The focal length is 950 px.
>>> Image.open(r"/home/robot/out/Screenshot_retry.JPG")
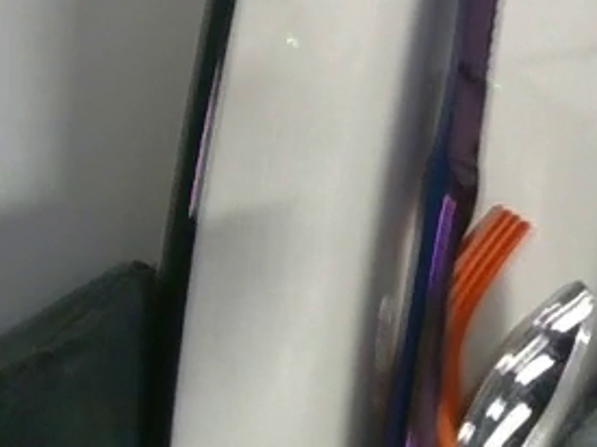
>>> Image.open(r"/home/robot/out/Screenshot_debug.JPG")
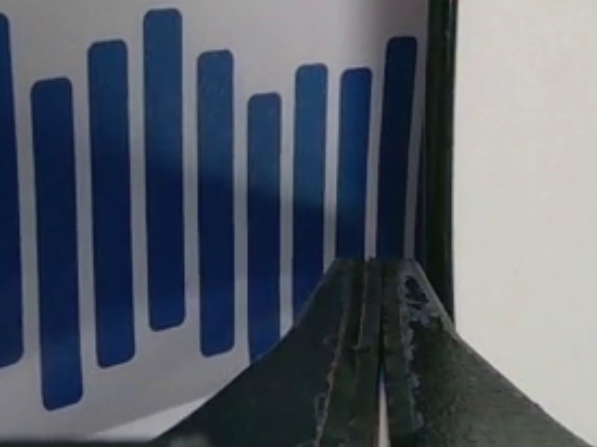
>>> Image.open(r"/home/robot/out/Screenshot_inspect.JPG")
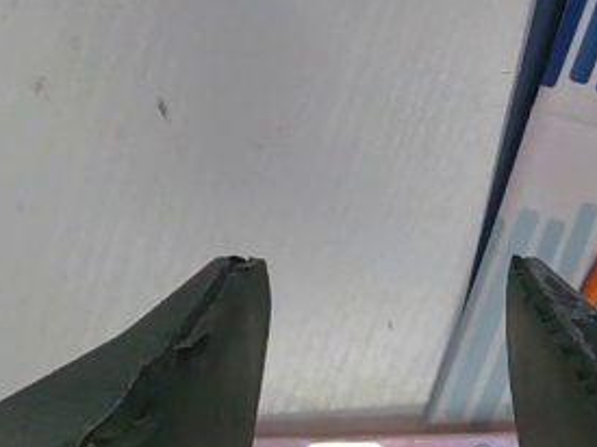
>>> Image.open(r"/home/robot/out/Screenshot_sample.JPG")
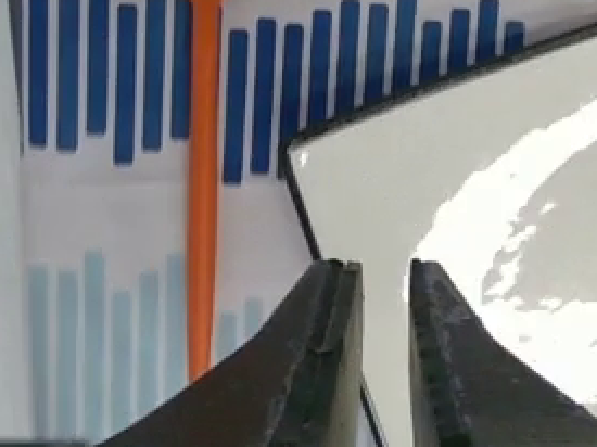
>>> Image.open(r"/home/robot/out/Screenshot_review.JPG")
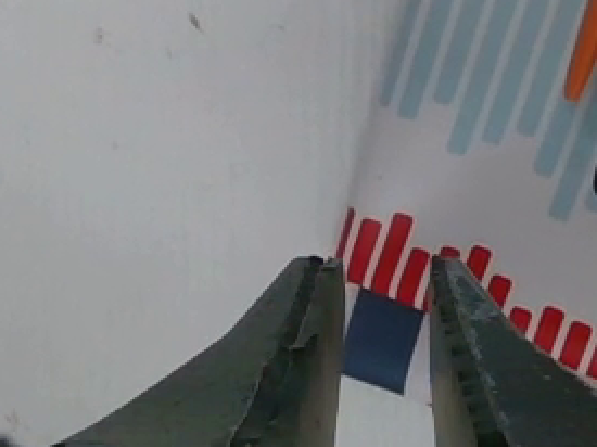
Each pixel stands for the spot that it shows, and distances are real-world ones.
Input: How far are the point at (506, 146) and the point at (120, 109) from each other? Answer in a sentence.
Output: Taking depth into account, the point at (506, 146) and the point at (120, 109) are 0.134 meters apart.
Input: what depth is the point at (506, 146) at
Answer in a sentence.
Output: The distance from the camera to the point at (506, 146) is 0.259 meters.
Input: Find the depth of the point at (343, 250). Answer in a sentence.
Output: Looking through the camera, the point at (343, 250) is about 0.288 meters away.
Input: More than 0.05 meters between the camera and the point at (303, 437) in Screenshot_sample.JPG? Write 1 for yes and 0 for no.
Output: 1
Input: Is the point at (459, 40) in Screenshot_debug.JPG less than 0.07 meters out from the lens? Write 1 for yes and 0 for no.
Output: 0
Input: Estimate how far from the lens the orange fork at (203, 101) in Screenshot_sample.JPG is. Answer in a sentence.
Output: The orange fork at (203, 101) in Screenshot_sample.JPG has a depth from the camera of 0.296 meters.
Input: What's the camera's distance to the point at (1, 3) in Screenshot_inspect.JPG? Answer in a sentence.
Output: Along the camera's viewing axis, the point at (1, 3) in Screenshot_inspect.JPG is 0.272 meters out.
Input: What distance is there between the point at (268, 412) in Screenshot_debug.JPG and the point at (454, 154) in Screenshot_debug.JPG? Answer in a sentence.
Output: The distance from the point at (268, 412) in Screenshot_debug.JPG to the point at (454, 154) in Screenshot_debug.JPG is 0.074 meters.
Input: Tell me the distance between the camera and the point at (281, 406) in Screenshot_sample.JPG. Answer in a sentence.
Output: The point at (281, 406) in Screenshot_sample.JPG sits 0.088 meters from the camera.
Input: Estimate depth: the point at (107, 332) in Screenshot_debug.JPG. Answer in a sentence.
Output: The distance from the camera to the point at (107, 332) in Screenshot_debug.JPG is 0.140 meters.
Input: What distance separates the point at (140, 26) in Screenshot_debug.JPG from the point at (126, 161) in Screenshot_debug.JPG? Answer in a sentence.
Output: The distance separating the point at (140, 26) in Screenshot_debug.JPG and the point at (126, 161) in Screenshot_debug.JPG is roughly 0.019 meters.
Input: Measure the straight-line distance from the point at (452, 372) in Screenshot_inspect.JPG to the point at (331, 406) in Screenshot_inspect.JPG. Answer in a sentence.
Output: The point at (452, 372) in Screenshot_inspect.JPG and the point at (331, 406) in Screenshot_inspect.JPG sit about 0.038 meters from each other.
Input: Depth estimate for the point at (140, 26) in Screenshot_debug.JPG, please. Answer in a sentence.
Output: The camera is separated from the point at (140, 26) in Screenshot_debug.JPG by 0.126 meters.
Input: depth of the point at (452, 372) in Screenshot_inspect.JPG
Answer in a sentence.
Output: The distance from the camera to the point at (452, 372) in Screenshot_inspect.JPG is 0.276 meters.
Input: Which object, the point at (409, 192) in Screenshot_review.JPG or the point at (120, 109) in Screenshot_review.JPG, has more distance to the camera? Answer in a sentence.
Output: Of the point at (409, 192) in Screenshot_review.JPG and the point at (120, 109) in Screenshot_review.JPG, the camera is farther from the point at (120, 109) in Screenshot_review.JPG.
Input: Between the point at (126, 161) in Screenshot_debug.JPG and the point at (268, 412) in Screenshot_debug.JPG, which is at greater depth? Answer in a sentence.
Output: Comparing the point at (268, 412) in Screenshot_debug.JPG and the point at (126, 161) in Screenshot_debug.JPG, the more distant object is the point at (126, 161) in Screenshot_debug.JPG.
